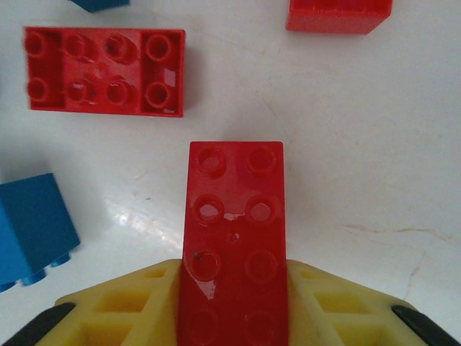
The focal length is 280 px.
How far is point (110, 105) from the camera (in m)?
0.108
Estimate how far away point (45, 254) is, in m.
0.120
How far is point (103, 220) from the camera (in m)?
0.138
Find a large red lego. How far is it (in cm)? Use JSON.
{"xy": [310, 16], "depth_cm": 9.2}
